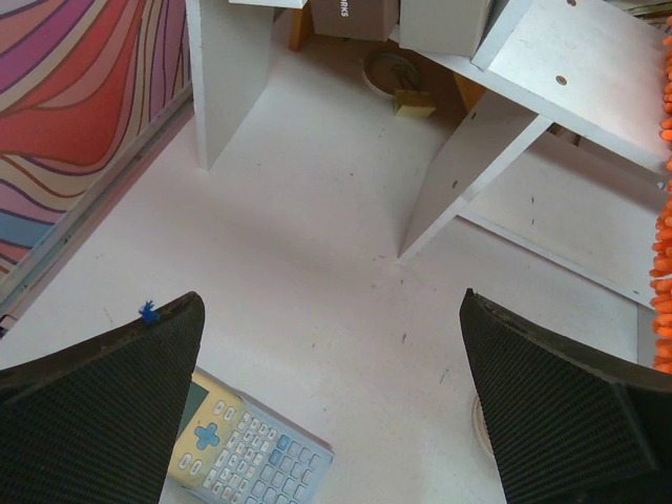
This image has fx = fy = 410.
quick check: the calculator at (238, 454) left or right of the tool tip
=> Left
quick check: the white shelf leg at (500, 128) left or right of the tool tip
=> Right
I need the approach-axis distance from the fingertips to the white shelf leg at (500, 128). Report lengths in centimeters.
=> Roughly 19.9 cm
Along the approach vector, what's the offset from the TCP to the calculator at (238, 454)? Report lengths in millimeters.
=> Roughly 6 mm
